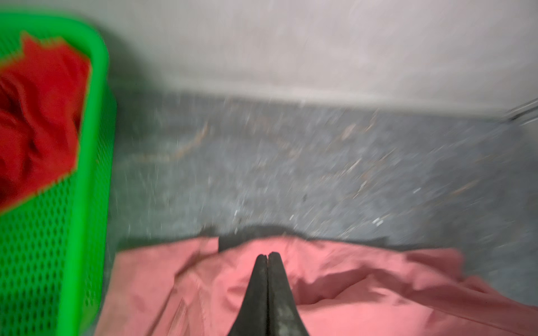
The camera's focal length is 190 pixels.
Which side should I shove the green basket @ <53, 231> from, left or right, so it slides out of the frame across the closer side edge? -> right
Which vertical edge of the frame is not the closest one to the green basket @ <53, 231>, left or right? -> right
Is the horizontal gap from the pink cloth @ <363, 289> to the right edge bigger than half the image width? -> no
